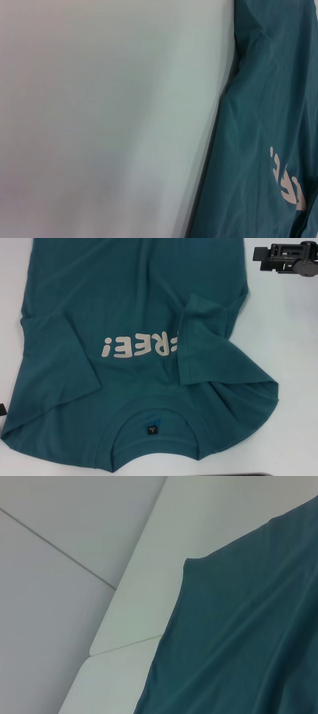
Now find how far pixel 138,623 is from pixel 208,703. Use cm. Return JSON.

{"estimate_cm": 32.4}

Guess how far pixel 140,631 is from the lens. Use cm. Return JSON.

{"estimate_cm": 81.1}

Work out how far pixel 242,554 is from the camera's viewpoint. Use cm. Return JSON.

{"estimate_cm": 67.6}

